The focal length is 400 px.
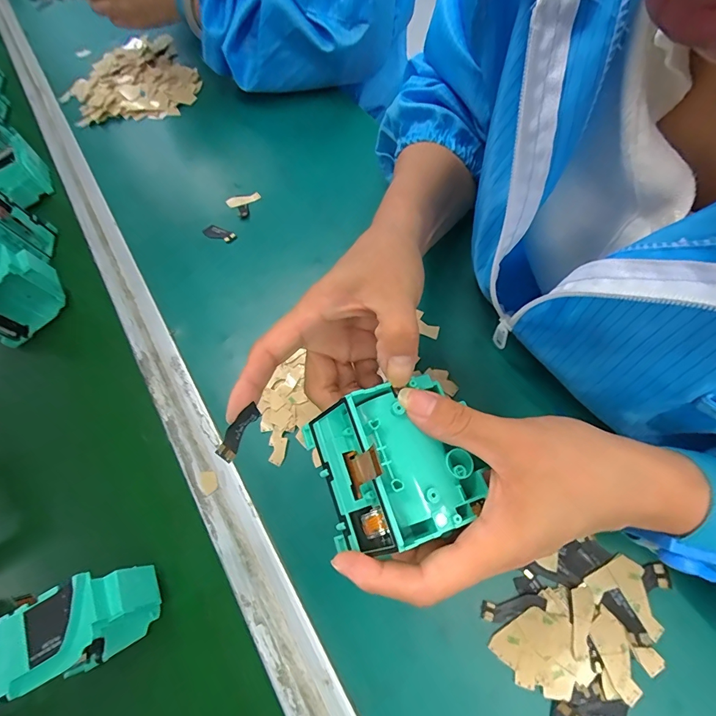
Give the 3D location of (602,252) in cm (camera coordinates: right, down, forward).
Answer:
(13.7, -5.9, 22.5)

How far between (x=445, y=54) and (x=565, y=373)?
24.6 centimetres

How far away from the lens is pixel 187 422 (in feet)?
1.06

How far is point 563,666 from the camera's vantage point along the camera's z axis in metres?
0.22

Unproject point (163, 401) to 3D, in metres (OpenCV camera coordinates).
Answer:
(-0.167, 0.038, 0.337)

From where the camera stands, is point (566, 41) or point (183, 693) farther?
point (183, 693)

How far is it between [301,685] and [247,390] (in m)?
0.19

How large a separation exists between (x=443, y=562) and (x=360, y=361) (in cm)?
12.5

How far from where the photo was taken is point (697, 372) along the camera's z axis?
17.3 centimetres

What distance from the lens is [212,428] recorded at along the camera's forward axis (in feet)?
1.05

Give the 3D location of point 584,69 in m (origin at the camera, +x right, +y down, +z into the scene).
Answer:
(0.096, -0.122, 0.170)

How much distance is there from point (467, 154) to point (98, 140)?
0.47 meters

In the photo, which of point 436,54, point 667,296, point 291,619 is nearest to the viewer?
point 667,296

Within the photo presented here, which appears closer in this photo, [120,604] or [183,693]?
[120,604]

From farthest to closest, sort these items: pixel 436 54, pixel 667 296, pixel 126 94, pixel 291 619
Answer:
pixel 126 94 > pixel 436 54 > pixel 291 619 > pixel 667 296

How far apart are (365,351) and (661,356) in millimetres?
152

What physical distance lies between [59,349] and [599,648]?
504 mm

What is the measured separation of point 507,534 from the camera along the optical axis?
16.6 centimetres

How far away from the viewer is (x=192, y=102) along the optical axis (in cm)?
51.1

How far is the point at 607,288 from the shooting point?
17.3 cm

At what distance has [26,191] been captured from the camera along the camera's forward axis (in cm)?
46.1

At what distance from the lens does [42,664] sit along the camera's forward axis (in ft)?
0.68
